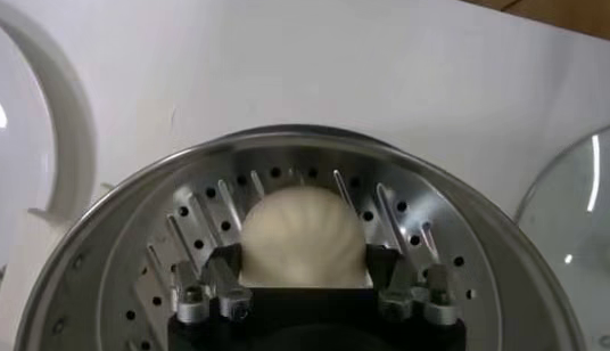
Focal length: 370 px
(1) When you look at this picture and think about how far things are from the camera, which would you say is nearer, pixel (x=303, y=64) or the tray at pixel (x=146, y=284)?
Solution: The tray at pixel (x=146, y=284)
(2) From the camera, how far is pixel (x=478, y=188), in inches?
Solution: 15.7 inches
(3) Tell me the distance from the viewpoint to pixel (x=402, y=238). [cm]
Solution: 25.7 centimetres
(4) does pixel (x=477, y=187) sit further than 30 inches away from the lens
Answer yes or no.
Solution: No
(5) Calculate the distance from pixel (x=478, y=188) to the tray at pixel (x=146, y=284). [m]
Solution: 0.331 metres
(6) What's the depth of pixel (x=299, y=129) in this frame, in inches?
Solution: 7.0 inches
